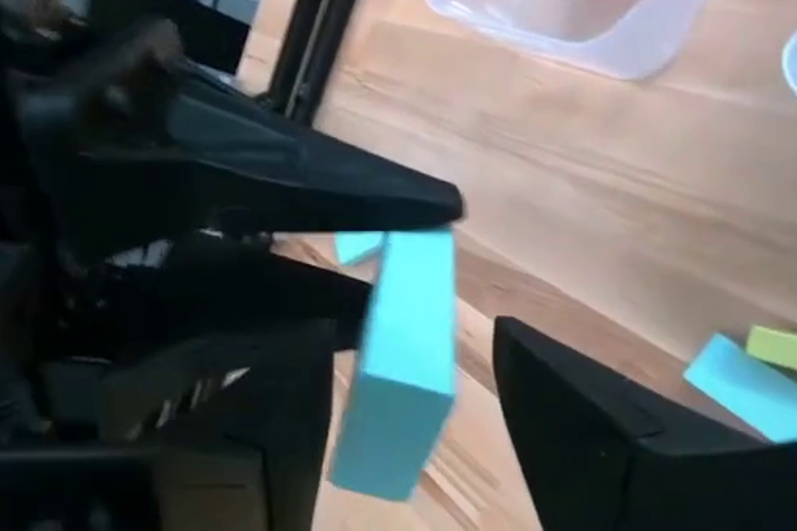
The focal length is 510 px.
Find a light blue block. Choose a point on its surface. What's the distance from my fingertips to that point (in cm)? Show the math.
Where the fingertips would meet: pixel (421, 337), depth ~ 10.9 cm
Light blue block: pixel (763, 397), depth ~ 23.7 cm
Ahead = object depth - fingertip depth = 23.7 - 10.9 = 12.8 cm
Right of the fingertips ~ 17.4 cm
Down from the fingertips ~ 5.1 cm
Total distance = sqrt(ahead**2 + right**2 + down**2) = sqrt(12.8**2 + 17.4**2 + 5.1**2) = 22.2 cm
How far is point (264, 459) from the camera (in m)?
0.061
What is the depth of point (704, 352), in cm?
25.6
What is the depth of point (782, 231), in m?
0.249
